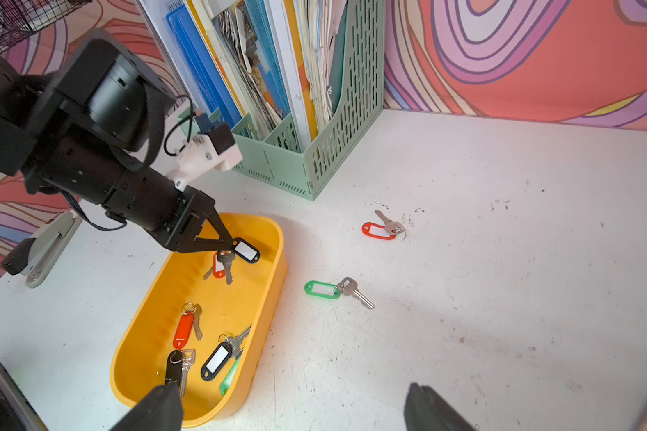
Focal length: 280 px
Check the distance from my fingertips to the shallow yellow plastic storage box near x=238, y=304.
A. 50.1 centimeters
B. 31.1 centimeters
B
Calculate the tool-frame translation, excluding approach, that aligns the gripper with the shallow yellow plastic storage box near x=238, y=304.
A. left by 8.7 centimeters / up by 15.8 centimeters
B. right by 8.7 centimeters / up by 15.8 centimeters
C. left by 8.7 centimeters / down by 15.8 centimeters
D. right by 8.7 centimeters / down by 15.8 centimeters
C
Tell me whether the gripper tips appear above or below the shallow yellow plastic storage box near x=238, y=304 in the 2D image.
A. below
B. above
A
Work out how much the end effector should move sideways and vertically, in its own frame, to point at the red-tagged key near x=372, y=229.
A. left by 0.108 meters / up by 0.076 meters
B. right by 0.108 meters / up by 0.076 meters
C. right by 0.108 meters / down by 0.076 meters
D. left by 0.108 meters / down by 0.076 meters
C
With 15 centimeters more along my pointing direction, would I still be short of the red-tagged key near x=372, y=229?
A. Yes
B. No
A
